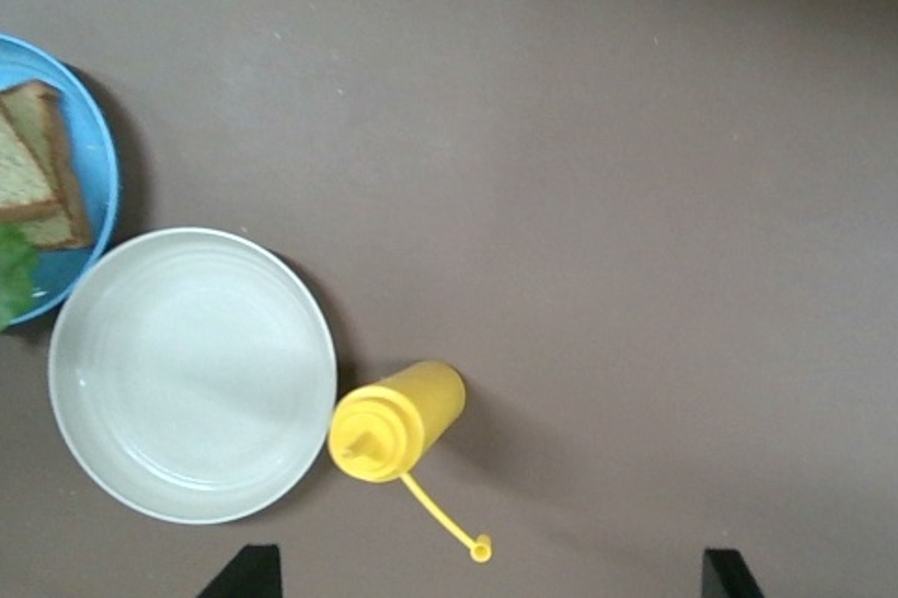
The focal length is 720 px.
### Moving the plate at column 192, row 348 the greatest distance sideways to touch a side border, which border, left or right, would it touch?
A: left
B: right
B

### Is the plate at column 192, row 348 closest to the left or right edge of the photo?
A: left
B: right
A

